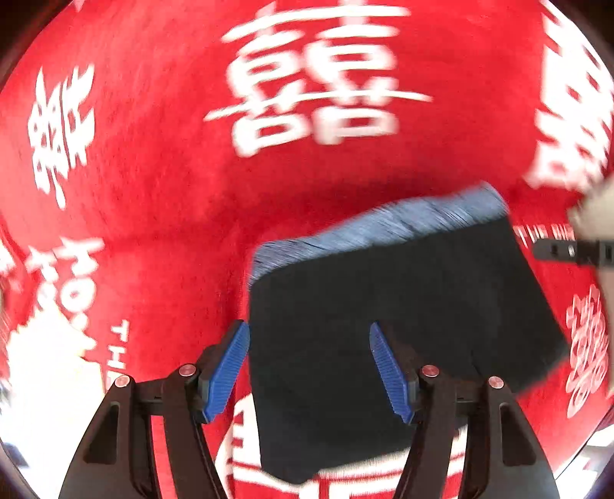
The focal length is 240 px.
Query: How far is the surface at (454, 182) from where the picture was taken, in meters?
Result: Close to 0.227m.
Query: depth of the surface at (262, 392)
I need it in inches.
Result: Roughly 5.9in.
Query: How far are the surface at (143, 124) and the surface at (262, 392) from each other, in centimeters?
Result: Somewhere around 26.6cm.
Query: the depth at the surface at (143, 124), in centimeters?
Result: Roughly 16.5cm from the viewpoint.
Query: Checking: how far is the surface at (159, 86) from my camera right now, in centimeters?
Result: It's about 14.2cm away.
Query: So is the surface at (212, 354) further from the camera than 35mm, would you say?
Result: Yes
